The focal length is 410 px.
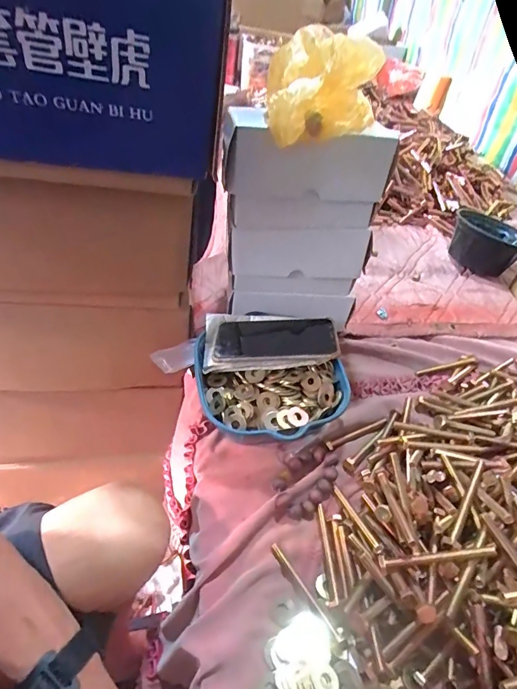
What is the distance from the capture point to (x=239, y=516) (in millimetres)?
454

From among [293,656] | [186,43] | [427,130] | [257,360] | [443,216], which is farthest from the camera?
[427,130]

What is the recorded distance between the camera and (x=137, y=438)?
2.465 feet

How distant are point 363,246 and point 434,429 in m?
0.252

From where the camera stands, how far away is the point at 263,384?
0.506 m

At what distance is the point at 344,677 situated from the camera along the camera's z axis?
0.360 metres

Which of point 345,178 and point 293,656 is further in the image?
point 345,178

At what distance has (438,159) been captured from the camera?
3.366 feet

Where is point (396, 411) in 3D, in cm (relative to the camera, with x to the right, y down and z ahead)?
(19.1, 9.3, 56.1)

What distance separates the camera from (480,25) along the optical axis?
1.453 metres

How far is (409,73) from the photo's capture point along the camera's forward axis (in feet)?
5.393

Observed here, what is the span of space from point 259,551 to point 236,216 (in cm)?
37.5

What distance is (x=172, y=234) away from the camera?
1.468 feet

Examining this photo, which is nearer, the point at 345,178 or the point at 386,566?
the point at 386,566

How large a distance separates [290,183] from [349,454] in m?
0.334

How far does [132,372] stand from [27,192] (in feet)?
1.037

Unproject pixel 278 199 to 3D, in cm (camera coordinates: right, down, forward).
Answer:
(2.3, -16.5, 46.1)

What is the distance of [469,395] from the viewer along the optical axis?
1.973ft

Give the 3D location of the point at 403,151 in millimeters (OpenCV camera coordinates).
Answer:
(359, -479, 1007)

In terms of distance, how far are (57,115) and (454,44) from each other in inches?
68.34

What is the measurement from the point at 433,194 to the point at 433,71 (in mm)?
981

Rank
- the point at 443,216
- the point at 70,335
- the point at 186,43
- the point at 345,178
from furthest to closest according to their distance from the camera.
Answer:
1. the point at 443,216
2. the point at 70,335
3. the point at 345,178
4. the point at 186,43

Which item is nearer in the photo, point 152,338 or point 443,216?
point 152,338
